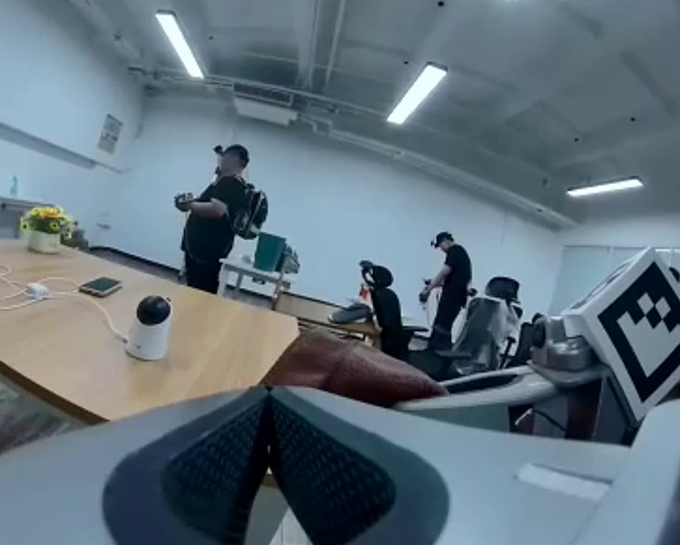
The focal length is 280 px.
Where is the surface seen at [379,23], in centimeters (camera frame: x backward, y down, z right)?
(-254.2, -270.1, 58.8)

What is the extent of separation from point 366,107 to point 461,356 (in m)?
3.230

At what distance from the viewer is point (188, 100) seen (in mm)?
3776

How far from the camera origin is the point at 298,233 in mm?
4287

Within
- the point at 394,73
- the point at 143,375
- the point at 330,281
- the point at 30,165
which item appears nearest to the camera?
the point at 143,375

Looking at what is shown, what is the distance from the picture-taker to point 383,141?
420.4 centimetres

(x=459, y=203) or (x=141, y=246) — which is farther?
(x=459, y=203)

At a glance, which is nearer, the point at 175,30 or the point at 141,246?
the point at 175,30

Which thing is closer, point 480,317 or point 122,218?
point 480,317

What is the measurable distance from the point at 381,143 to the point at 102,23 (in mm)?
4038

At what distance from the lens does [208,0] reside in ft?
6.896

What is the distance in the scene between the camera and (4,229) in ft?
5.471

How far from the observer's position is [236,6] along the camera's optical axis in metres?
2.231

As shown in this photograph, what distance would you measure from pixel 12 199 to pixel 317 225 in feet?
12.878

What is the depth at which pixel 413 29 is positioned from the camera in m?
2.559

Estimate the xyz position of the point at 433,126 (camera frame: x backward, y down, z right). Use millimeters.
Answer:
(-4252, -2270, 1571)

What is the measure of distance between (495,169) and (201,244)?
493.3 centimetres

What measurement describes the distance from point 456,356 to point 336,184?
330.9cm

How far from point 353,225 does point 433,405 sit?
4371 millimetres

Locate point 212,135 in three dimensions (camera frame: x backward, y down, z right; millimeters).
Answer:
(-3918, -2225, -1970)

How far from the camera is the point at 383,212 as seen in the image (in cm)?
454.2

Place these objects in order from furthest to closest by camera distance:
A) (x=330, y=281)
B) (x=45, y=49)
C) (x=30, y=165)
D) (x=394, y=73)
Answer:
(x=330, y=281)
(x=394, y=73)
(x=30, y=165)
(x=45, y=49)

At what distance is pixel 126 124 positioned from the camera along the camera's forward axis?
3.302m
